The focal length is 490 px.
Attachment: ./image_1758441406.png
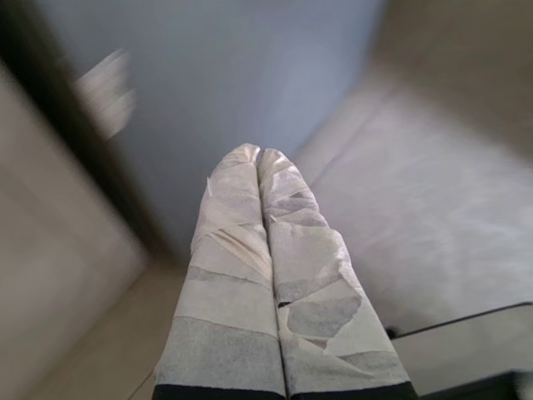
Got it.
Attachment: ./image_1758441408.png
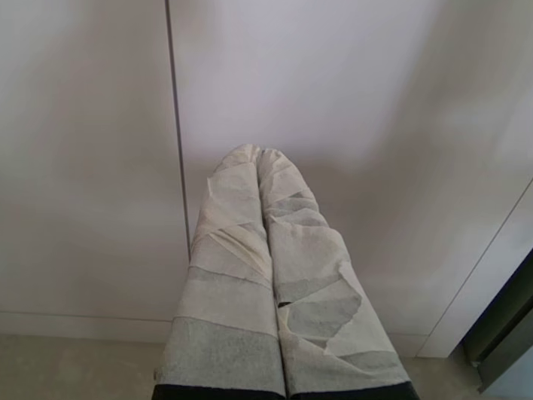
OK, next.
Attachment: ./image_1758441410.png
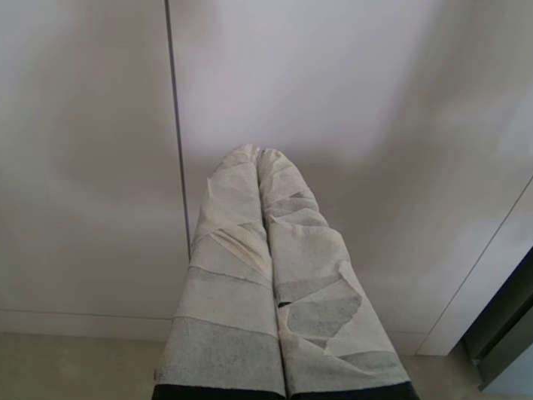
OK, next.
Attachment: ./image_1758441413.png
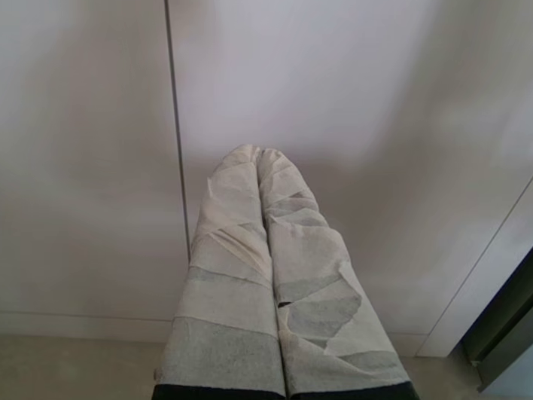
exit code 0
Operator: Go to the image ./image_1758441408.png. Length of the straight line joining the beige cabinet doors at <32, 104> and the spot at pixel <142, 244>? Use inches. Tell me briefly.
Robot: Best guess: 11.2 in.
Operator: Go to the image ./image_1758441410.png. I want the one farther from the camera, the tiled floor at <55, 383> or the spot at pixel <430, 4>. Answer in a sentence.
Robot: The tiled floor at <55, 383> is farther.
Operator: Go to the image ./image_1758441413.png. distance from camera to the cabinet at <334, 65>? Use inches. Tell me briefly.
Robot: Roughly 20.5 in from the viewpoint.
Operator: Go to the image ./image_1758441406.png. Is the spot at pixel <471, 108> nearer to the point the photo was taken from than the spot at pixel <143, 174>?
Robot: no
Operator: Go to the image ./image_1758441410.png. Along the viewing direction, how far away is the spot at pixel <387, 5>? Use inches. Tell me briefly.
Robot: Roughly 18.7 in.
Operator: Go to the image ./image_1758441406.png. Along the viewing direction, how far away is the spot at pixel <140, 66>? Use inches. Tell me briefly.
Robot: Roughly 16.2 in from the viewpoint.
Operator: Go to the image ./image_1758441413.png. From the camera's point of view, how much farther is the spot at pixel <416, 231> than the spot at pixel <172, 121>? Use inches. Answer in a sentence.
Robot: That's about 6.5 in.
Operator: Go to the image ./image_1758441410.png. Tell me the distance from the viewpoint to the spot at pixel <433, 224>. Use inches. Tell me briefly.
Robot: Roughly 28.5 in.
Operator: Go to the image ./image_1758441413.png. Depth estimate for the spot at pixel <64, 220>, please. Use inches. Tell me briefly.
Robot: Maybe 27.8 in.
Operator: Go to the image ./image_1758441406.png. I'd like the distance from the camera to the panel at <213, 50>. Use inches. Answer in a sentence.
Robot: The panel at <213, 50> sits about 19.8 in away.
